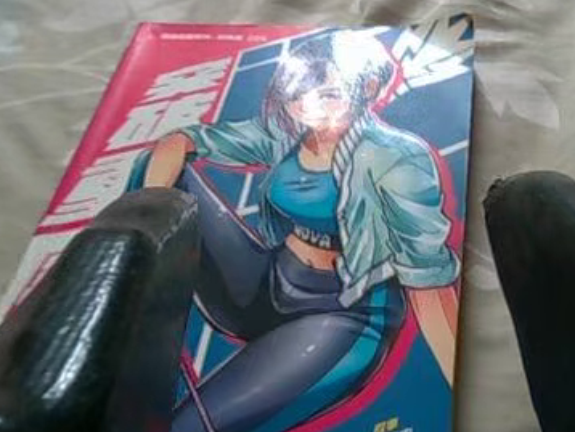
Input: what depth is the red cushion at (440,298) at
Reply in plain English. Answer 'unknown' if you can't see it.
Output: unknown
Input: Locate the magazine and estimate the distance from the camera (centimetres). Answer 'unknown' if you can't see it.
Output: (294,349), 19.0 centimeters
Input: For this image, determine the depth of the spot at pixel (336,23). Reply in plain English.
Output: It's about 28.1 centimeters away.
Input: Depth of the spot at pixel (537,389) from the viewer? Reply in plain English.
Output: 8.8 centimeters or so.
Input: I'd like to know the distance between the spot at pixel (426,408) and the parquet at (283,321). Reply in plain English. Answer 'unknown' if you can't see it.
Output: unknown
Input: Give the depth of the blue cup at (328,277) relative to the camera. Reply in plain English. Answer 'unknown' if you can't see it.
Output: unknown
